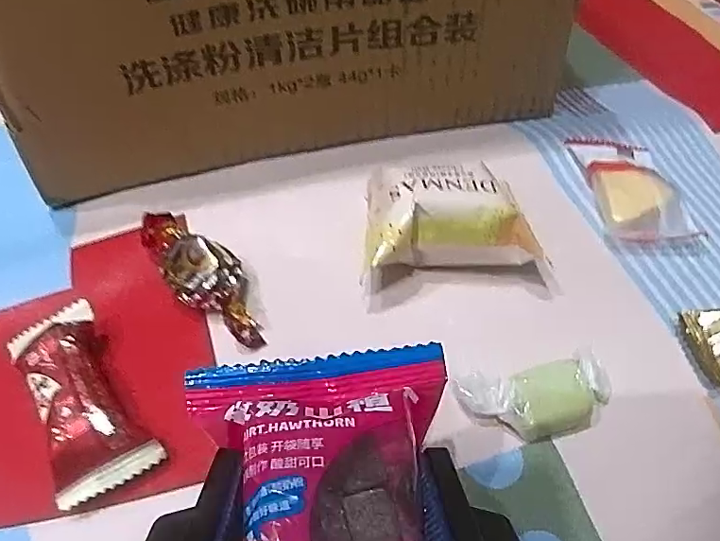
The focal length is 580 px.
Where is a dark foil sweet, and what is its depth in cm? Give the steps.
Location: (201, 275)
Endpoints: (186, 305), (227, 249)
Span in pixels = sqrt((227 - 186)**2 + (305 - 249)**2) = 69 px
Real span ~ 2.3 cm
Depth = focal length * real span / span in pixels = 580 * 2.3 / 69 = 19.3 cm
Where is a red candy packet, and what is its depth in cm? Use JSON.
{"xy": [74, 403], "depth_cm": 15.2}
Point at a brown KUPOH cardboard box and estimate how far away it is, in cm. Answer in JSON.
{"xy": [272, 25], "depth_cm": 18.4}
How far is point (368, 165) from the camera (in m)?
0.230
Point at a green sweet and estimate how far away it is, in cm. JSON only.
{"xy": [546, 403], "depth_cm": 15.3}
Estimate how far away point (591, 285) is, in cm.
18.8
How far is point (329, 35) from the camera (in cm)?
19.2
